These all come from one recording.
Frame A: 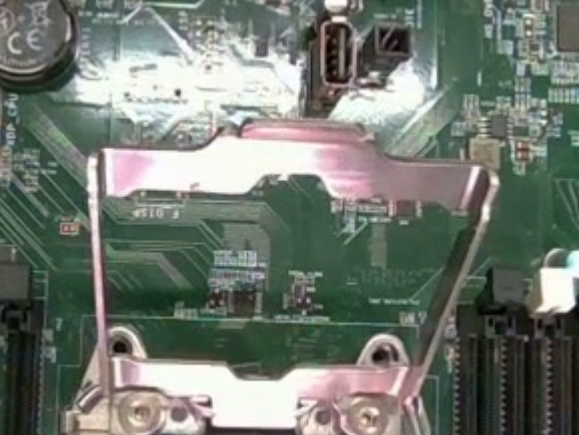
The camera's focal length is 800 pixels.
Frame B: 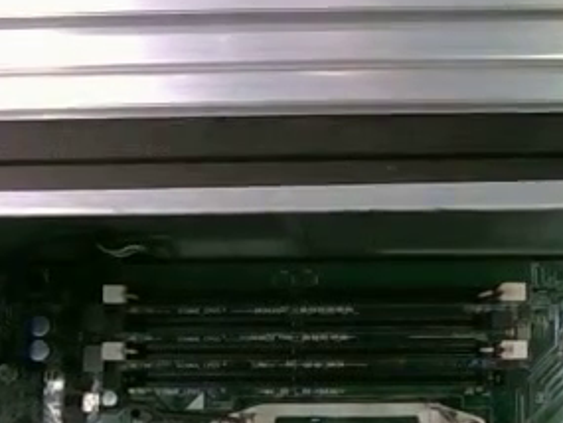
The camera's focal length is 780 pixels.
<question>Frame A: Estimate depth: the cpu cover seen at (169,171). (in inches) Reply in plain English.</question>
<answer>Close to 4.6 inches.</answer>
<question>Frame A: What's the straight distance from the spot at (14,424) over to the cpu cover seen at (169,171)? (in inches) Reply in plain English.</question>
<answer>Estimated: 2.8 inches.</answer>
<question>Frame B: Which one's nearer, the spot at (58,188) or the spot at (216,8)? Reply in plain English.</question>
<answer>The spot at (58,188) is closest.</answer>
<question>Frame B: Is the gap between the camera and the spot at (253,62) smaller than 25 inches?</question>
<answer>Yep.</answer>
